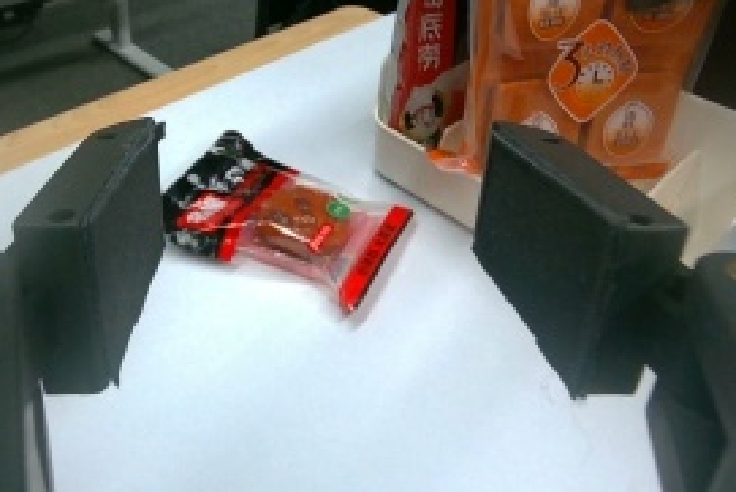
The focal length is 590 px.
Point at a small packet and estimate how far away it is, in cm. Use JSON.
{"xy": [253, 210], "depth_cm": 39.2}
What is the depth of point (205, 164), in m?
0.431
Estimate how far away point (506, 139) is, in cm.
10.0
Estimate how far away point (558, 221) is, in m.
0.086
